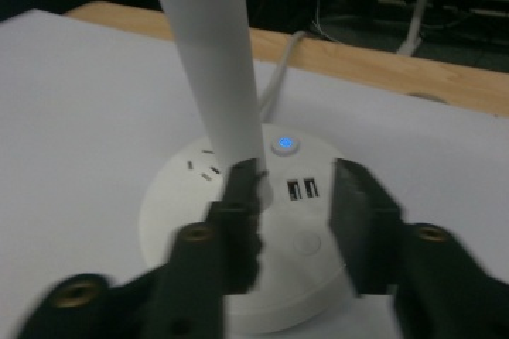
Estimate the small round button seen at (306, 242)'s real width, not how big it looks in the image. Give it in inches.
0.5 in.
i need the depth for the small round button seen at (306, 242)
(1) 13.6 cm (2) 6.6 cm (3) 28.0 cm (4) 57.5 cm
(1)
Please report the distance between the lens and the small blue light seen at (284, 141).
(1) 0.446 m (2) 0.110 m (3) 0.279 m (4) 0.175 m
(4)
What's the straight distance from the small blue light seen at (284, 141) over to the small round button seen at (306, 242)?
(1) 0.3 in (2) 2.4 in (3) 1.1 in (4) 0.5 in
(2)
